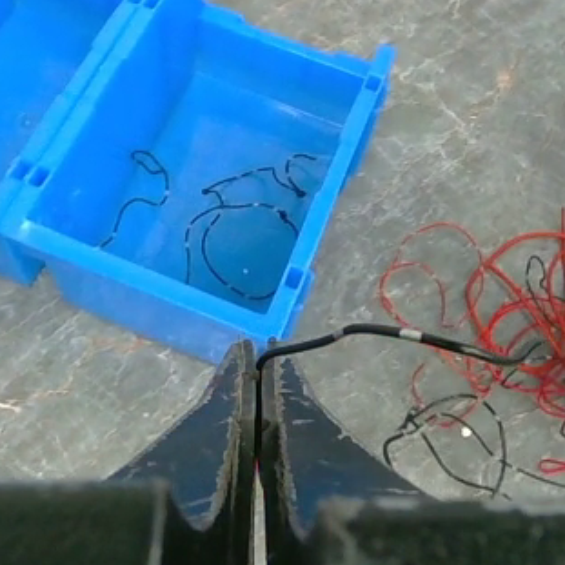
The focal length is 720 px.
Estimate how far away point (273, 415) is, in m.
0.10
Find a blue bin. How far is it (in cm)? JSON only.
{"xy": [177, 204], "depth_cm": 48.8}
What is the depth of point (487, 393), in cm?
45.7
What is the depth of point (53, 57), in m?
0.53
